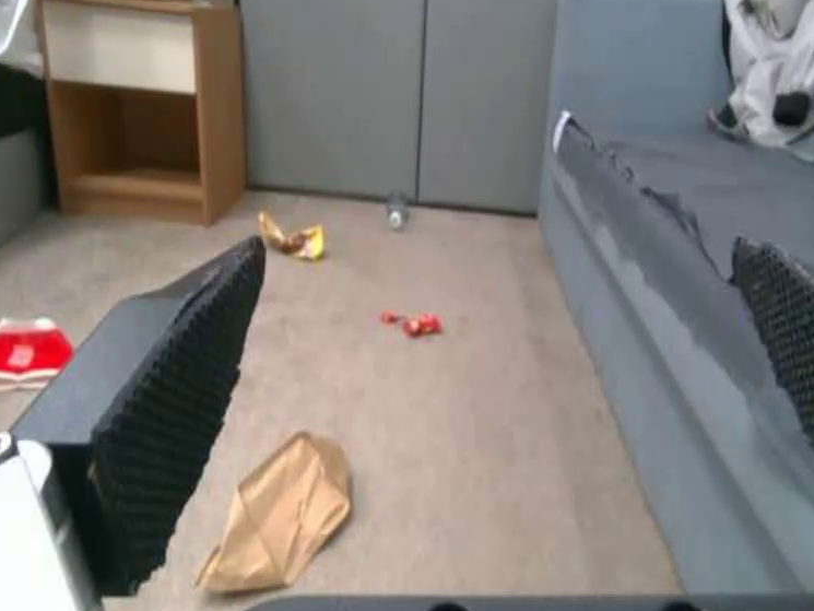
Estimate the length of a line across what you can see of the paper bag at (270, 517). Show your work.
Actual size ~ 12.7 cm
Edge pixels: (237, 490), (315, 555)
Size in the image = sqrt((315 - 237)**2 + (555 - 490)**2) = 102 px
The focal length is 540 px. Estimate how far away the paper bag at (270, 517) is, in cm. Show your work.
Distance from the camera = focal length * actual size / size in the image = 540 * 12.7 / 102 = 67.2 cm
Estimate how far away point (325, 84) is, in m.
1.75
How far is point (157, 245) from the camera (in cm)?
137.0
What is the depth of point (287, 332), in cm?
107.4
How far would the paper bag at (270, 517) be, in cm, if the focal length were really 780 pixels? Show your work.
Distance from the camera = focal length * actual size / size in the image = 780 * 12.7 / 102 = 97.1 cm
